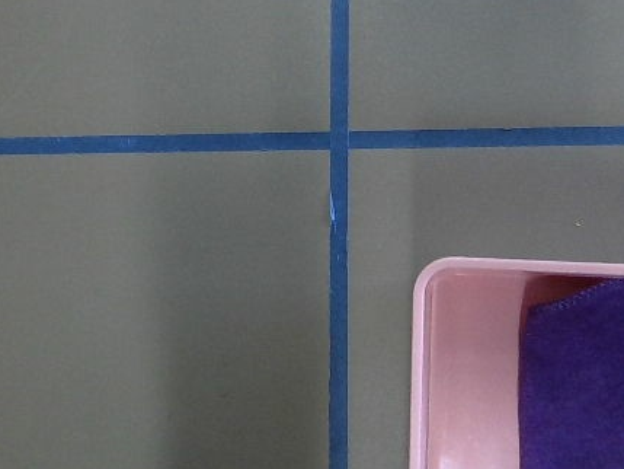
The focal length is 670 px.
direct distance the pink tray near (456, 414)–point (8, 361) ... 0.253 m
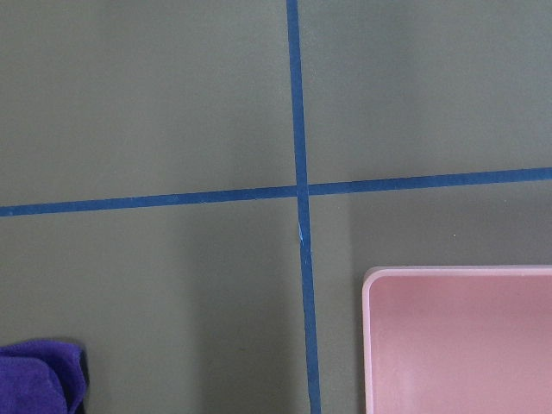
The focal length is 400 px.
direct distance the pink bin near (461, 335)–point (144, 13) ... 0.411 m
